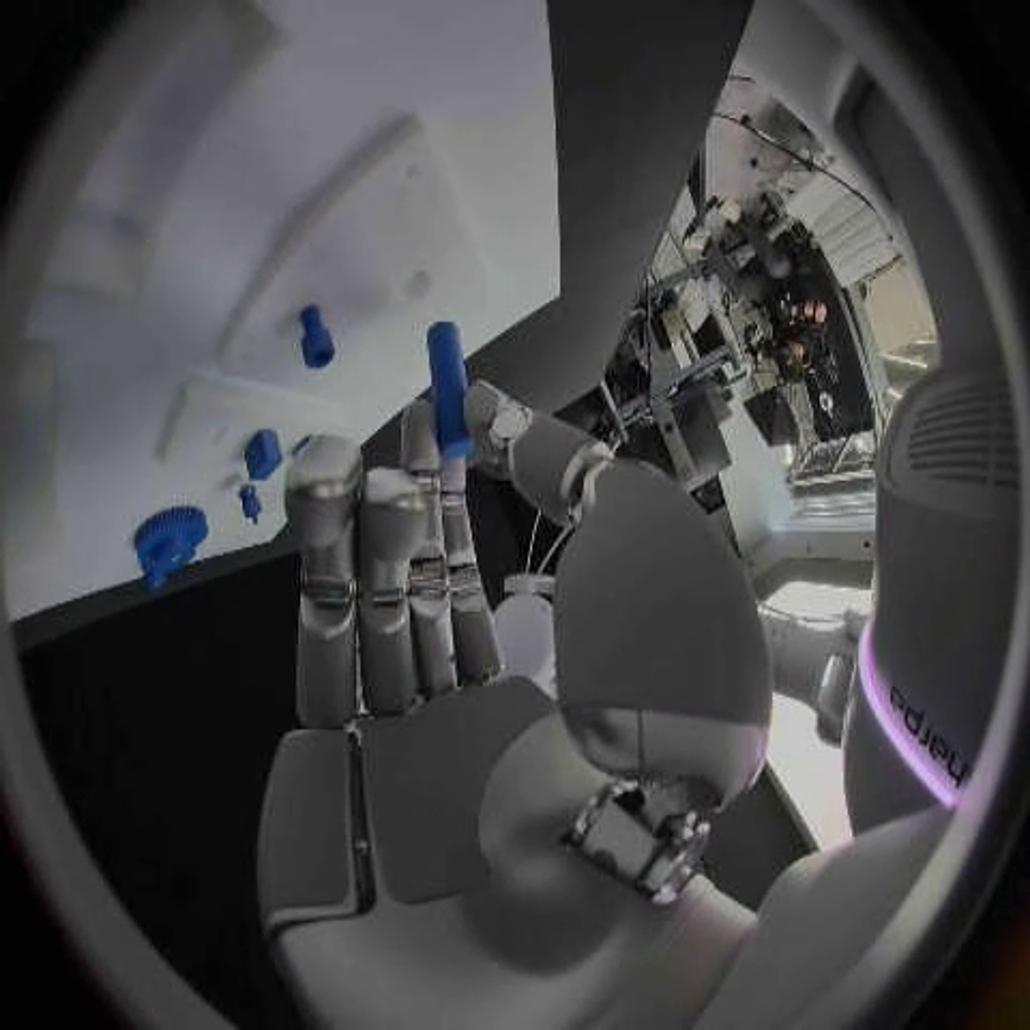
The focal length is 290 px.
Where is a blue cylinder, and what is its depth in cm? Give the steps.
Location: (445, 344)
Endpoints: (443, 322), (456, 456)
Size in the image = sqrt((456 - 443)**2 + (456 - 322)**2) = 135 px
Real size ~ 5.5 cm
Depth = focal length * real size / size in the image = 290 * 5.5 / 135 = 11.8 cm
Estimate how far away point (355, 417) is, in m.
0.200
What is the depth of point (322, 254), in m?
0.076
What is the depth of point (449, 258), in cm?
11.7
